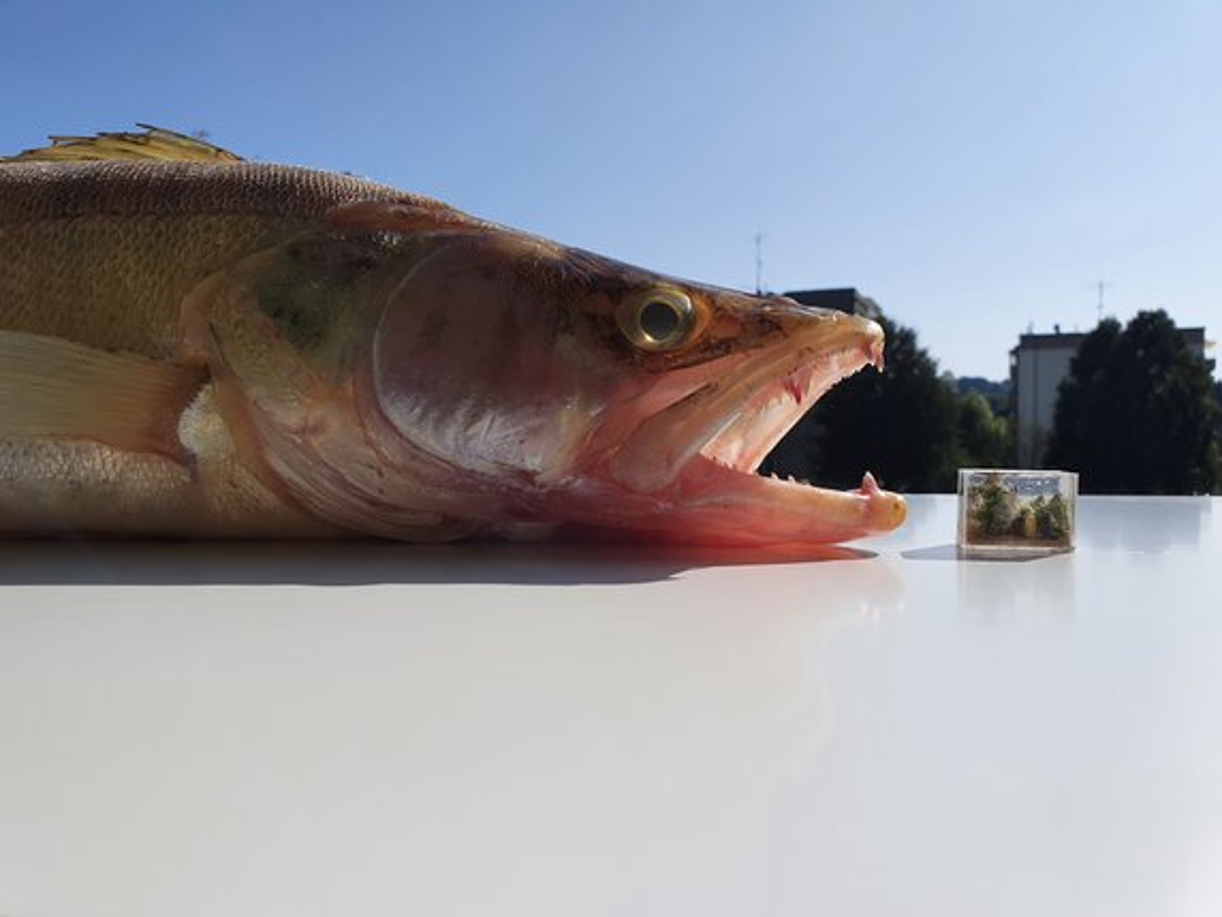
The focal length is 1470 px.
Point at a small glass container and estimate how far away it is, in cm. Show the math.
Pixel: (1015, 511)
Endpoints: (960, 514), (1075, 509)
Span in the image = sqrt((1075 - 960)^2 + (514 - 509)^2) = 115 px
True span ≈ 3.0 cm
Distance = focal length * true span / span in the image = 1470 * 3.0 / 115 = 38.3 cm
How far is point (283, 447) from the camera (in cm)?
36.0
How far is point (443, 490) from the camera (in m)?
0.360
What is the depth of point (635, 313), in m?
0.347
